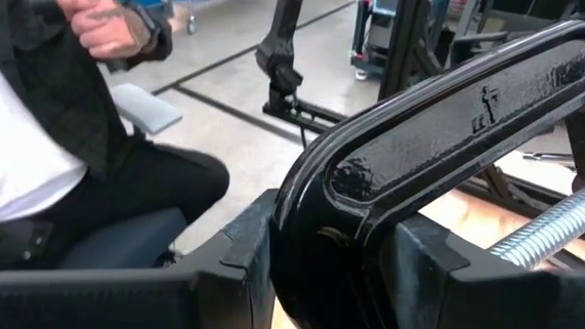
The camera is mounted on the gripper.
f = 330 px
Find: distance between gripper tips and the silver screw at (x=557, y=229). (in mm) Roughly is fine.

about 74 mm

